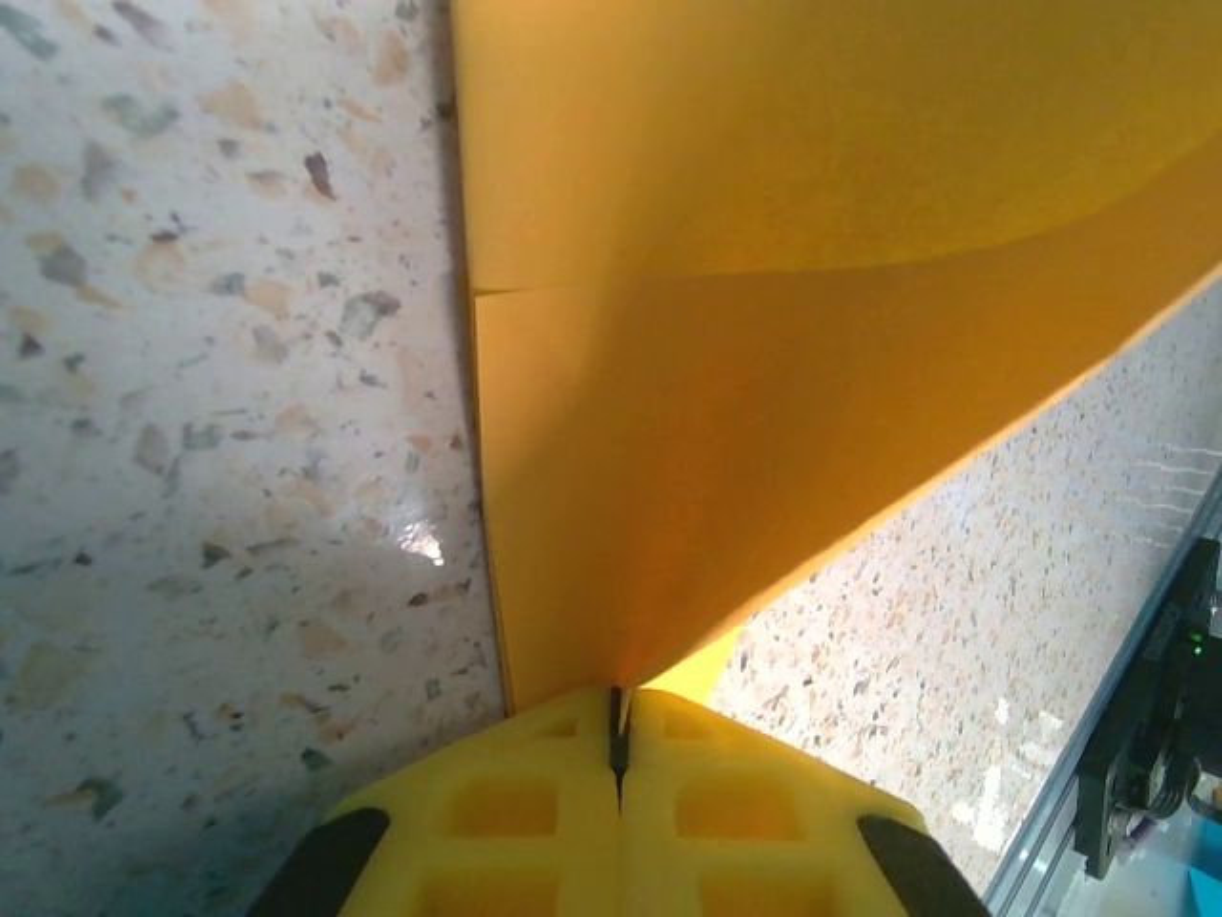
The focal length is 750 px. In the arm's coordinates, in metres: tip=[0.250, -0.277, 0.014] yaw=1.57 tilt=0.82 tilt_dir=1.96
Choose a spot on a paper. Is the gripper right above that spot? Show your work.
Paper: at (795, 247)
Where the gripper would land: (596, 717)
Error right in the picture ≈ 0.033 m
Error up in the picture ≈ 0.061 m
Picture right, in the arm's axes = (cos(yaw), sin(yaw)) = (cos(1.57), sin(1.57)) = (0.001, 1.000)
Picture up, in the arm's axes = (-sin(yaw), cos(yaw)) = (-1.000, 0.001)
Move = error right * picture right + error up * picture up = 0.033 * (0.001, 1.000) + 0.061 * (-1.000, 0.001) = (-0.061, 0.033) m
Target = tip + move = (0.250, -0.277) + (-0.061, 0.033) = (0.189, -0.244) m
Distance to move = sqrt((-0.061)^2 + 0.033^2) = 0.069 m
Lined up (within 0.02 m)? 0.069 >= 0.02, so no
